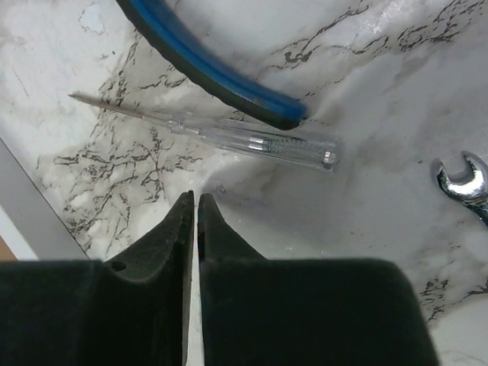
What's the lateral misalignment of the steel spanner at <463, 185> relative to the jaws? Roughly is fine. 9 cm to the right or so.
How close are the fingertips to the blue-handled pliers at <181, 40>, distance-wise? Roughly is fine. 7 cm from the fingertips.
